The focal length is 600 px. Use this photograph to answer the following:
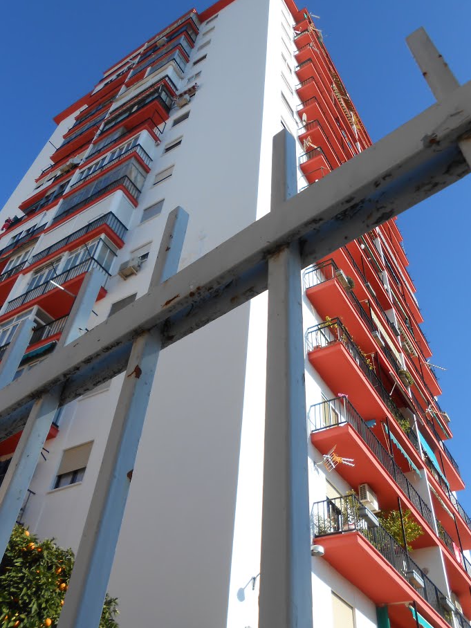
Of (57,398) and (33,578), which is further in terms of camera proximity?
(33,578)

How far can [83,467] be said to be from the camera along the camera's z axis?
45.4 ft

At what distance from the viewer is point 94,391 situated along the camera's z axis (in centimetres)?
1535

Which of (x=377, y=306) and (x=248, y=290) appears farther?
(x=377, y=306)

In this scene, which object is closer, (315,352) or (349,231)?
(349,231)

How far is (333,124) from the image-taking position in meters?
26.3

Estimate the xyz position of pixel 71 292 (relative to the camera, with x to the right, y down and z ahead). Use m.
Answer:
(-5.14, -0.66, 18.71)

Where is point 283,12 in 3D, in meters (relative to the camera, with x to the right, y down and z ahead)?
(2.43, -15.36, 30.26)

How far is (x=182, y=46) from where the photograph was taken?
3169cm

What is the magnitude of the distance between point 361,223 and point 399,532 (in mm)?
14347

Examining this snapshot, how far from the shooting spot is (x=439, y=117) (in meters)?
1.80

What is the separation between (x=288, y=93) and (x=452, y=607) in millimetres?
19106

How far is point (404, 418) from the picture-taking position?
1962 centimetres

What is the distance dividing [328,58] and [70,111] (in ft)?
62.4

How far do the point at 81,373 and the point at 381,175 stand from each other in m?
1.46

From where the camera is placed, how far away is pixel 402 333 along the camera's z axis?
82.5ft

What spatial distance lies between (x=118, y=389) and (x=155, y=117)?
15.7m

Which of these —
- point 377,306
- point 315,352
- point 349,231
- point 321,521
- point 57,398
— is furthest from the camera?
point 377,306

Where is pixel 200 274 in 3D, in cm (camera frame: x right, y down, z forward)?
(-13, -15, 221)

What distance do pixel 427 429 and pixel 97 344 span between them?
837 inches

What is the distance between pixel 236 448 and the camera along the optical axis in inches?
429

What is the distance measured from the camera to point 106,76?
1590 inches

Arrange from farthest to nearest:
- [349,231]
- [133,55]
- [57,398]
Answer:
[133,55], [57,398], [349,231]
